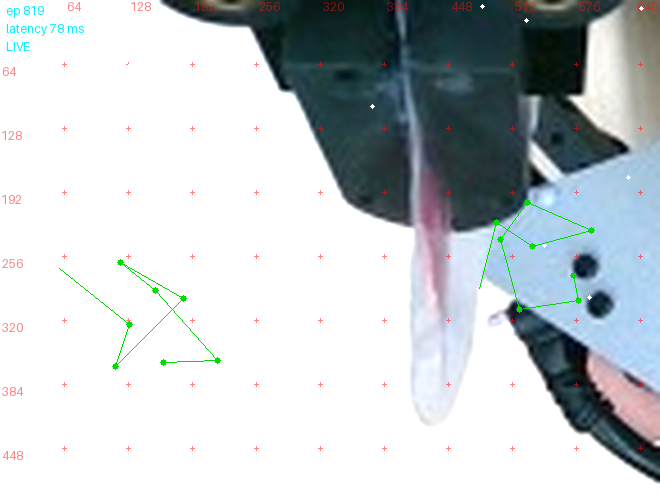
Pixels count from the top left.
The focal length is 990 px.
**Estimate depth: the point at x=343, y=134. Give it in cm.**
9.1cm

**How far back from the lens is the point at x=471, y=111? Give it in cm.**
8.5cm

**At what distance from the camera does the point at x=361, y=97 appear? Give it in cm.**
8.4cm

